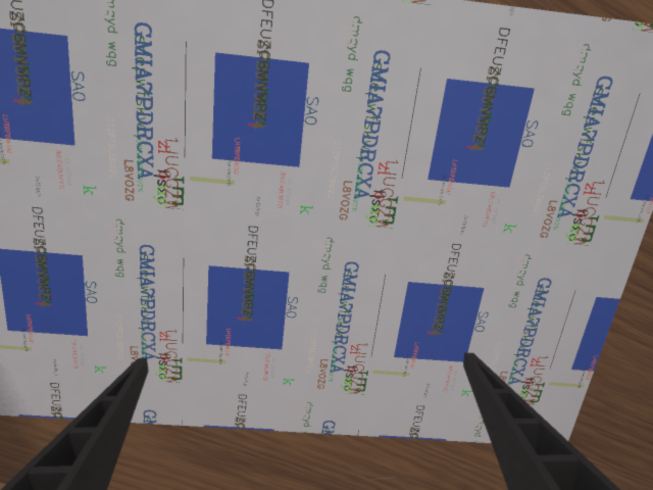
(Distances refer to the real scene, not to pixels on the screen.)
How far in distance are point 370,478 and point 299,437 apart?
49 mm

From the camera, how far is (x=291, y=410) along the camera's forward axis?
0.931 ft

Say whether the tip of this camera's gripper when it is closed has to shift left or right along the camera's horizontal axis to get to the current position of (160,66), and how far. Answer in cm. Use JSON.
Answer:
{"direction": "left", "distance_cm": 5.8}

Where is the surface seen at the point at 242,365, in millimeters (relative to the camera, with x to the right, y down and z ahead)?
(-41, 58, 271)

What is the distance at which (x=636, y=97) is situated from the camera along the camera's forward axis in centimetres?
22.7

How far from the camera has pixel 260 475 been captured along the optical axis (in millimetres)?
301

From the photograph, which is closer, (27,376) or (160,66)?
(160,66)

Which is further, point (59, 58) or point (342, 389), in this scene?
point (342, 389)

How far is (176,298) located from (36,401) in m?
0.09

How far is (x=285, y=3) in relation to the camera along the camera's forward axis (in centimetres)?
20.7

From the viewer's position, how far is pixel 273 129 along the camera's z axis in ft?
0.74

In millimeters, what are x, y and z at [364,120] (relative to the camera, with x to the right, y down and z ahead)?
(15, -50, 226)

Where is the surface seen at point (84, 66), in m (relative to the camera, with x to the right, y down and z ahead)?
(-0.092, -0.068, 0.213)

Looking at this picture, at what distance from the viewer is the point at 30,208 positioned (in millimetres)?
235

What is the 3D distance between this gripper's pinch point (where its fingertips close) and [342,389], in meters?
0.13

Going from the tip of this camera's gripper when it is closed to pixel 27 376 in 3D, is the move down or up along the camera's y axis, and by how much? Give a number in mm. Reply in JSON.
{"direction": "down", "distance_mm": 31}

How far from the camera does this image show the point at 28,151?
225 millimetres

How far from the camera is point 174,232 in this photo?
0.24m

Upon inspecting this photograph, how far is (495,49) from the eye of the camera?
217mm

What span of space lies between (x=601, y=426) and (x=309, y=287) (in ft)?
0.58

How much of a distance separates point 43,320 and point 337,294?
13.5 centimetres

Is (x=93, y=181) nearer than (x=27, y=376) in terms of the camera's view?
Yes

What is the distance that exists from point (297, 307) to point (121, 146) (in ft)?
0.34

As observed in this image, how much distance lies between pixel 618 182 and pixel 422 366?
0.12m

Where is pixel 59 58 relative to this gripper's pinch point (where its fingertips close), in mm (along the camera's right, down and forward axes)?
(-95, -102, 57)
